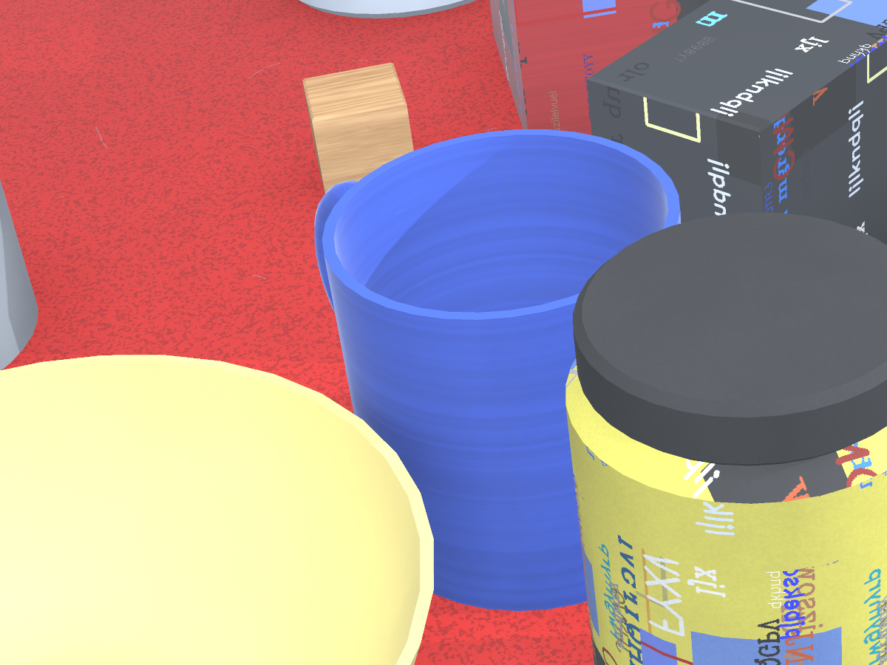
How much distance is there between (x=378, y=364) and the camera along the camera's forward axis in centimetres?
46.5

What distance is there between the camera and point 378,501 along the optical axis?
46.4 centimetres

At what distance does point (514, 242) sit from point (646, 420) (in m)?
0.176

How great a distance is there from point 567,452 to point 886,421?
11.9 centimetres

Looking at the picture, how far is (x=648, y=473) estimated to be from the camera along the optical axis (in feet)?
1.199

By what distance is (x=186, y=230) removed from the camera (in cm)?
67.3

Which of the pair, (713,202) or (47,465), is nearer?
(47,465)

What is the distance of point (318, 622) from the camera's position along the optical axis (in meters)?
0.472

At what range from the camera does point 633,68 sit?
0.568m

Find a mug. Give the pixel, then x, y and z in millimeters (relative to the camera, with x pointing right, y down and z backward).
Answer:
(483, 368), at (9, 8, -449)

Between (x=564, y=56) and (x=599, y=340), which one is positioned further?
(x=564, y=56)

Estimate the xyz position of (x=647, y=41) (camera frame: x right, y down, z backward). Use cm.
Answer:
(6.2, -8.9, -58.1)

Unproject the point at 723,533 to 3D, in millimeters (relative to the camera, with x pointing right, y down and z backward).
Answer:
(53, 38, -363)

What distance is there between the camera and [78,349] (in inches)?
24.36

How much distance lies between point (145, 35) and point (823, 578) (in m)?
0.517

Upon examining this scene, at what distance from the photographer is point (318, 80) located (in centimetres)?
68.3

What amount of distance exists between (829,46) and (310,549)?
218mm
